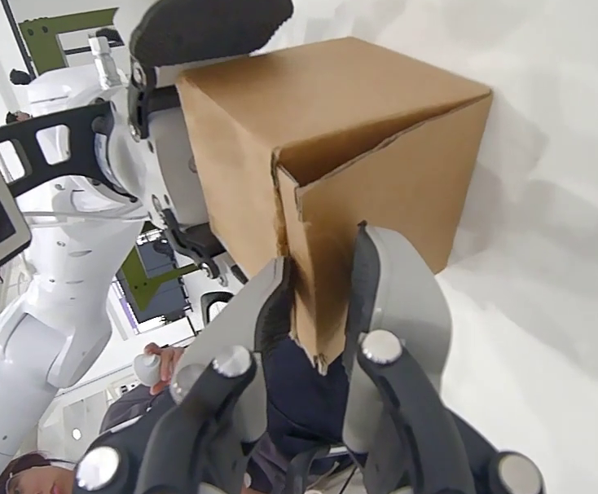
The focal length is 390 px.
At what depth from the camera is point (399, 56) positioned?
0.146m

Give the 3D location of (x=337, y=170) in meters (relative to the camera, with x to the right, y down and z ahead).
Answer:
(0.009, -0.020, 0.100)

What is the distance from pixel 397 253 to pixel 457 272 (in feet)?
0.281

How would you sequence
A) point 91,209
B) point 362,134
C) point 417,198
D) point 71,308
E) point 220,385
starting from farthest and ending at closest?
point 71,308 > point 91,209 > point 417,198 > point 362,134 > point 220,385

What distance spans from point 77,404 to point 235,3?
20.944 feet

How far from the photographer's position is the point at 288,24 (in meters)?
0.215

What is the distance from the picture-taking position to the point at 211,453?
0.232 ft

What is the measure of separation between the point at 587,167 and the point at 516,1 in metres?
0.051

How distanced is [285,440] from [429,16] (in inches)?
32.50

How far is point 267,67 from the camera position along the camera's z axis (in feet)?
0.464

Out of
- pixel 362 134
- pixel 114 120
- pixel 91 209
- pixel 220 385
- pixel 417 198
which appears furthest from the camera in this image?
pixel 91 209

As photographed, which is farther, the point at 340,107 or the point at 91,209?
the point at 91,209

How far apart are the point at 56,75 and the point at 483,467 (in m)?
0.323

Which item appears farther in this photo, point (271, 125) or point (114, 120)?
point (114, 120)

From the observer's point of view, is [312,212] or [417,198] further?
[417,198]

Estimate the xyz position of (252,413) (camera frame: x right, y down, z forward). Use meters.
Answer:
(-0.011, 0.037, 0.086)

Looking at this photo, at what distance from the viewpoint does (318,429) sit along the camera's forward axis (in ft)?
2.505

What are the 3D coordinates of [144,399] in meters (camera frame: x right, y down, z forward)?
(-0.357, 0.346, 0.879)

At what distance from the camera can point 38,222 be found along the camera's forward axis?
12.03 inches

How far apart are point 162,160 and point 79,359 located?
392mm

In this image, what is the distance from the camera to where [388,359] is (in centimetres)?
7.9

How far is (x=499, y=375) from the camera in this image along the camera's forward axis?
0.554 feet

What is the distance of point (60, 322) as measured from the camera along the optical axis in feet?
1.417
